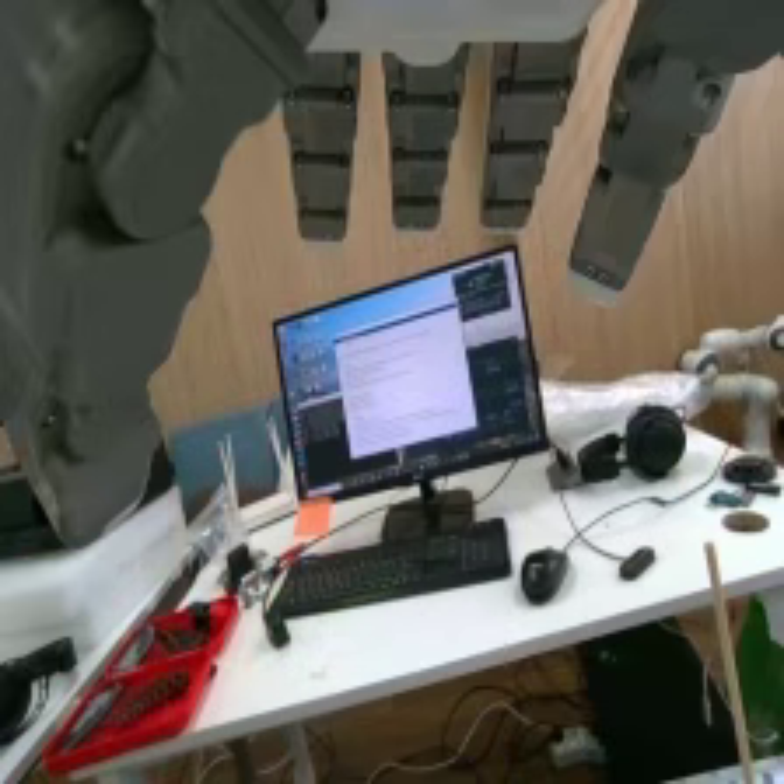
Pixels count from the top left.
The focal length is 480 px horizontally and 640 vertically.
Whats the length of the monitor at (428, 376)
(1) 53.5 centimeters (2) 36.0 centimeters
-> (1) 53.5 centimeters
